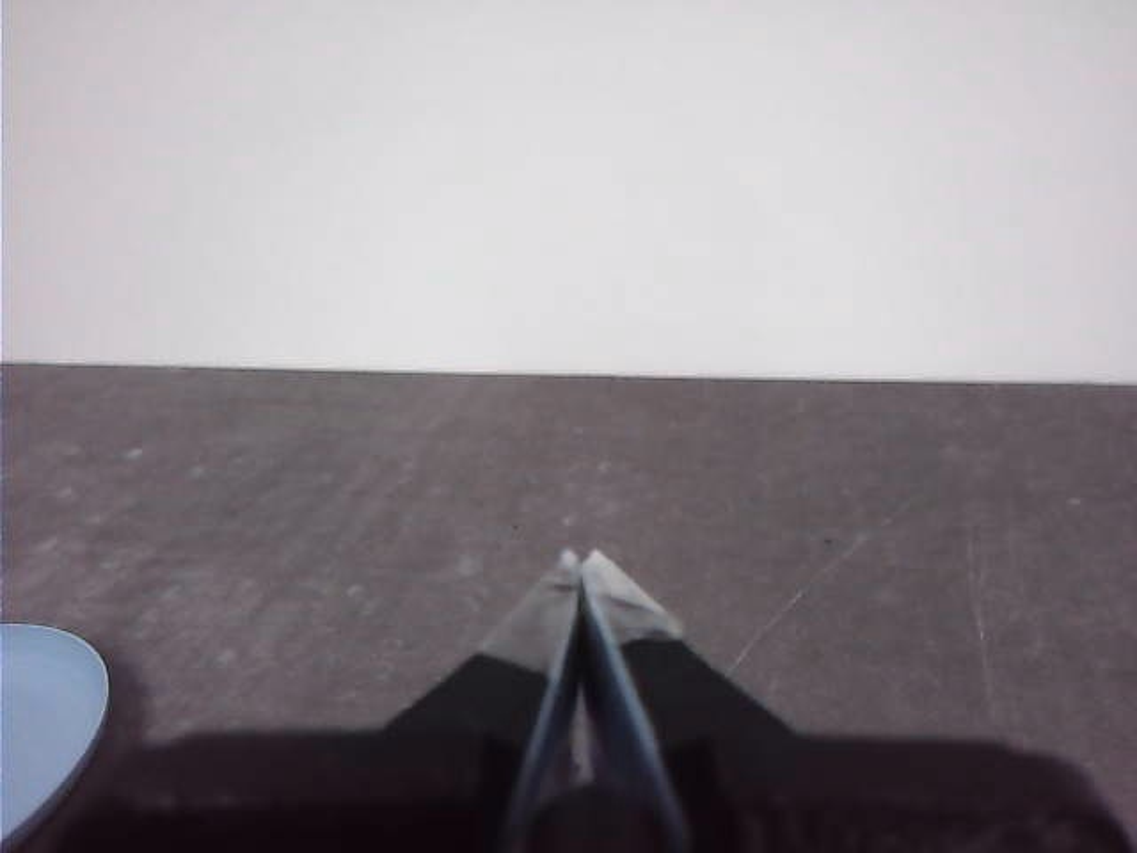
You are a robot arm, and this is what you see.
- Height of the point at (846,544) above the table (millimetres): 0
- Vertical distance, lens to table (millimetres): 333
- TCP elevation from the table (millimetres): 250
